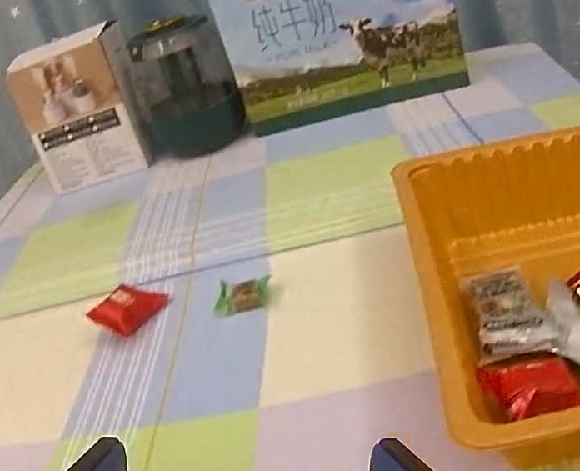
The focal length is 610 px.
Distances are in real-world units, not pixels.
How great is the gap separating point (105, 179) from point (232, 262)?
0.325 meters

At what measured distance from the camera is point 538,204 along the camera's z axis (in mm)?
462

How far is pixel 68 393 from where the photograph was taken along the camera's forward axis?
1.474 feet

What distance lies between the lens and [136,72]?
72.0 cm

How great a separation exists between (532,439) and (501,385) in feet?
0.213

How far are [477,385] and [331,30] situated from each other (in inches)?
20.13

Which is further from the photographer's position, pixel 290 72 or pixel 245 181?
pixel 290 72

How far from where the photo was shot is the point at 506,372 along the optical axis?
0.315 meters

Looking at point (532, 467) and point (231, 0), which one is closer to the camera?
point (532, 467)

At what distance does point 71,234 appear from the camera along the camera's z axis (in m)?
0.685

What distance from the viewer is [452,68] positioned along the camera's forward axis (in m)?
0.725

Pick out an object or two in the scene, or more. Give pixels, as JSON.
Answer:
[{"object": "orange ribbed plastic tray", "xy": [426, 192]}]

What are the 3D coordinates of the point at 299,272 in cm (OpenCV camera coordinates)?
(0.8, 2.9, 50.4)

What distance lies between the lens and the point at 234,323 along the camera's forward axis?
0.472m

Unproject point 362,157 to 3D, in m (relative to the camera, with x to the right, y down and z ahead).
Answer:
(0.074, -0.080, 0.641)

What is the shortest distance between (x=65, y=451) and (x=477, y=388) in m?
0.280

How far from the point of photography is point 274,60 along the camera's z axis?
72.2 centimetres

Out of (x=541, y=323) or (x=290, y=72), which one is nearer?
(x=541, y=323)
